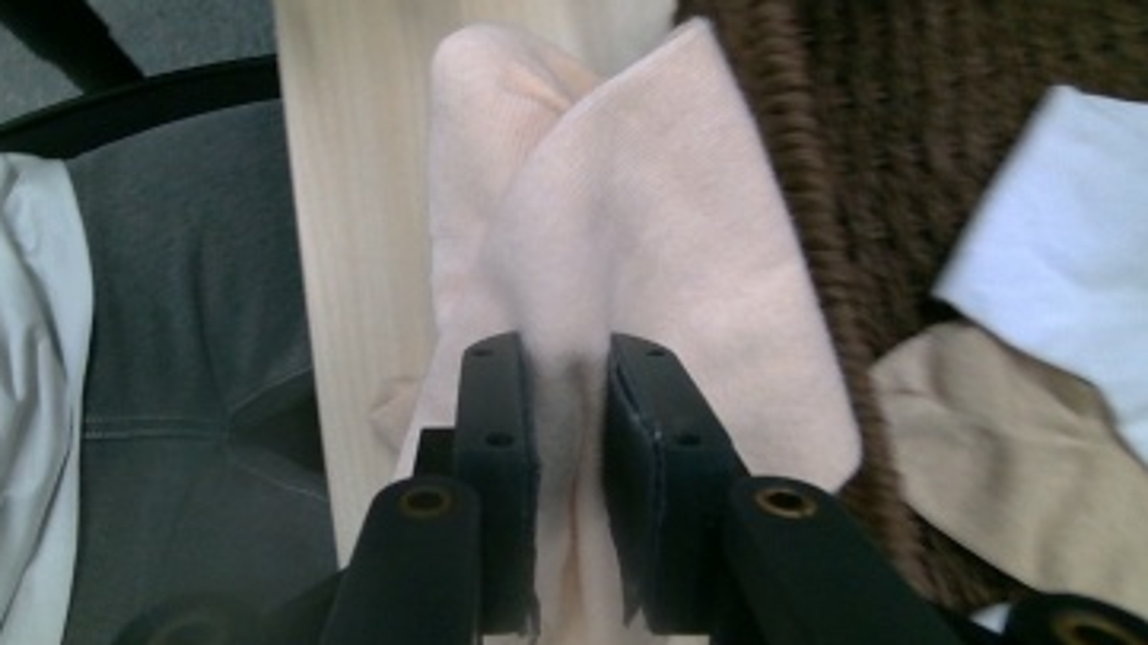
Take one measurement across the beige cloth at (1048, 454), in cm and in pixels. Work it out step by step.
Actual size ≈ 5.9 cm
Edge pixels: (993, 565), (1084, 383)
Size in the image = √((1084 - 993)² + (565 - 383)²) = 203 px
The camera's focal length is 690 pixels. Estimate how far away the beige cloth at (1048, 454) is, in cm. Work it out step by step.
Depth = focal length · actual size / size in the image = 690 · 5.9 / 203 = 20.1 cm
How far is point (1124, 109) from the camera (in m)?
0.219
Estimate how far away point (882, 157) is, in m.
0.241
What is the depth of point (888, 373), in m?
0.224
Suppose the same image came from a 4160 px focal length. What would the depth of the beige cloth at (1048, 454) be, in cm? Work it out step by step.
Depth = focal length · actual size / size in the image = 4160 · 5.9 / 203 = 120.9 cm
